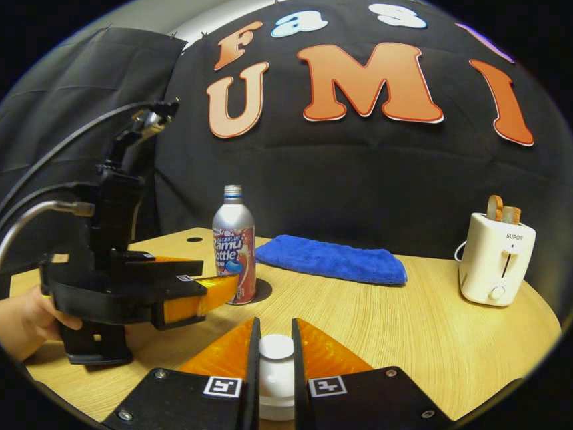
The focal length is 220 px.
Find the real distance, not the image one, between the spot at pixel 374,217 and the wooden table at 431,330.
35.4 cm.
Find the real distance, not the image one, between the dark round coaster at 263,291 and the folded blue cloth at 331,260.
18.7 cm.
Find the real distance, not the image one, between the bottle at 234,254 and the white teacup lid at 276,349.
20.2 cm.
Find the real distance, not the image one, between the spot at pixel 254,185 and the spot at pixel 317,342.
61.3 cm.
Find the real distance, not the image one, between the spot at pixel 259,290 and the spot at pixel 415,340.
27.7 cm.
Find the real distance, not the image one, between the spot at pixel 231,174 and the spot at pixel 334,202.
37.4 cm.
Please report the distance between the lens and the folded blue cloth at 331,260.
46.8 cm.
Can you tell how far the spot at pixel 254,185 is from the camera?
67.5 cm.
